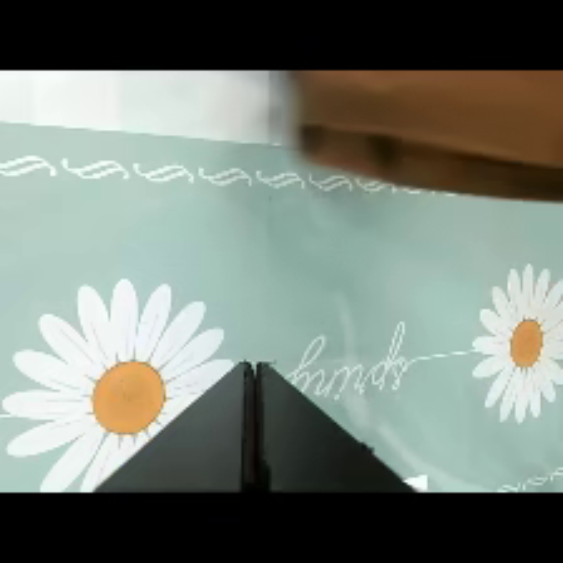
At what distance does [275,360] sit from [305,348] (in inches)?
0.86

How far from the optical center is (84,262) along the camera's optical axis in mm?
286

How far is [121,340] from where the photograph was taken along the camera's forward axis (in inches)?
11.71

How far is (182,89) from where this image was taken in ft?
0.993

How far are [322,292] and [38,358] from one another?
0.535ft

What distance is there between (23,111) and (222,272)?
123mm

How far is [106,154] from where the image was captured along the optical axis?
28.7cm

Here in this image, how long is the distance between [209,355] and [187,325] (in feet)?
0.071

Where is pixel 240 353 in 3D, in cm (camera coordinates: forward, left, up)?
(33.2, 1.2, -3.4)

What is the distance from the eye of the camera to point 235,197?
0.323 metres

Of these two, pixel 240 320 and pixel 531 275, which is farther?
pixel 531 275

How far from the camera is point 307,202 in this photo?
1.140ft

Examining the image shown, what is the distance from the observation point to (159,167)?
301mm

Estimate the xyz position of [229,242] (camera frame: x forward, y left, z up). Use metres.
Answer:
(0.324, 0.017, 0.026)

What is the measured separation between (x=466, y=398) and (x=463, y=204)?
0.450 ft

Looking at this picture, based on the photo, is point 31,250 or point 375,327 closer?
point 31,250

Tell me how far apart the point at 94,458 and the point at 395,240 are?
221mm

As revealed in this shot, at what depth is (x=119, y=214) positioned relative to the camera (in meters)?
0.292

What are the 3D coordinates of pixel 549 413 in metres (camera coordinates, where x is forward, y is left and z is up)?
(0.483, -0.229, -0.098)

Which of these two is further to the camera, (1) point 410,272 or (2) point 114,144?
(1) point 410,272

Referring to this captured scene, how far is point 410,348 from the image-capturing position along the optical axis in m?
0.398
